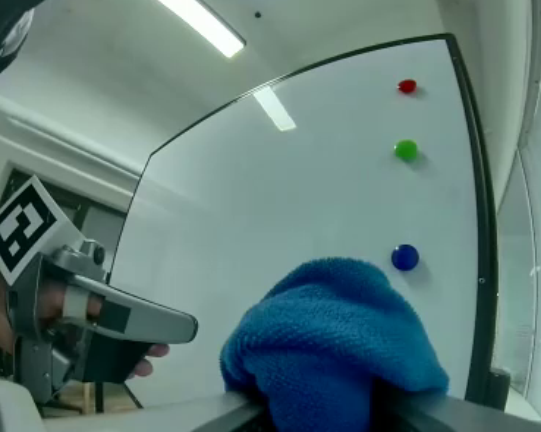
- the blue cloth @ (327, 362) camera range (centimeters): 6.1
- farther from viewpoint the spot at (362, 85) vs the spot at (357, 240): spot at (362, 85)
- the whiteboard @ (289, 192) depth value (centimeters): 38.4
